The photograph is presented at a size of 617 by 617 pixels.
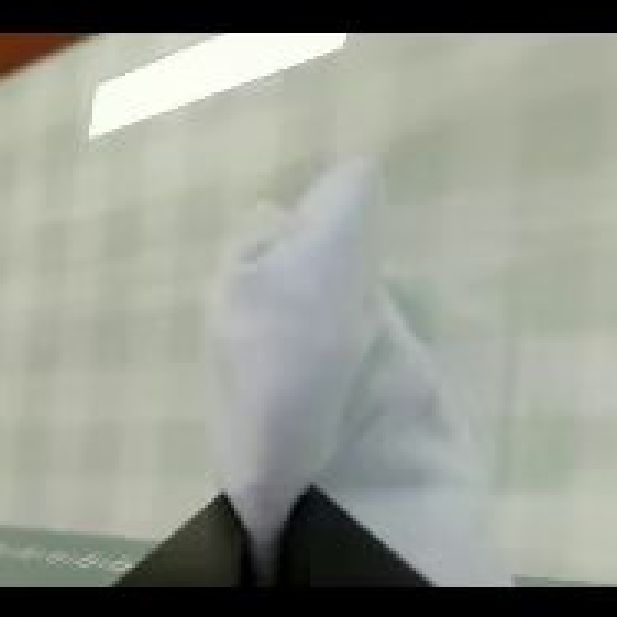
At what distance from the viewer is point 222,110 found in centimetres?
50.9

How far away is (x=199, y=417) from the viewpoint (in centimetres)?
48.1

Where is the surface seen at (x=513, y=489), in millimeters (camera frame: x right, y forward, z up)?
(100, 373, -89)

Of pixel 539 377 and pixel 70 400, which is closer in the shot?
pixel 539 377

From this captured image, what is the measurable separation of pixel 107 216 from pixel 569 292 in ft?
1.111

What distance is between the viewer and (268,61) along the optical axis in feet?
1.617

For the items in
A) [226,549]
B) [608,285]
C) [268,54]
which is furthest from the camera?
[268,54]

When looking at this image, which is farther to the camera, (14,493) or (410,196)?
(14,493)

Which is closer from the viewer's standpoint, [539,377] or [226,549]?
[226,549]

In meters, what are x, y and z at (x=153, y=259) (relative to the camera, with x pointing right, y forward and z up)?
(-0.108, 0.526, 0.035)

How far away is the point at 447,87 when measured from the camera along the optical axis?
1.358 feet

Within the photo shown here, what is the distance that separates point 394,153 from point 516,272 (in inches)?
3.87

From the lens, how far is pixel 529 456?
1.216 feet

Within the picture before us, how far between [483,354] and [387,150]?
12.7cm

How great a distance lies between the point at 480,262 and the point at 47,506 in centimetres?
36.5

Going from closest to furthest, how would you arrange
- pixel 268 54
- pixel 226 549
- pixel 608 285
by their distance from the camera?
pixel 226 549, pixel 608 285, pixel 268 54

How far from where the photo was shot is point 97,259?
559mm

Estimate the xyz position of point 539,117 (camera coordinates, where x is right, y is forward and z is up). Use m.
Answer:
(0.113, 0.385, 0.093)

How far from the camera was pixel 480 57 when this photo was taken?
0.405 meters

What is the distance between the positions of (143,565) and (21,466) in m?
0.484

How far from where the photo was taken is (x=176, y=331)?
0.504 meters

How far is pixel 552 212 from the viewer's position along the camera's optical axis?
1.237 feet

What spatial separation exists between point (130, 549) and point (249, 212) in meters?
0.240
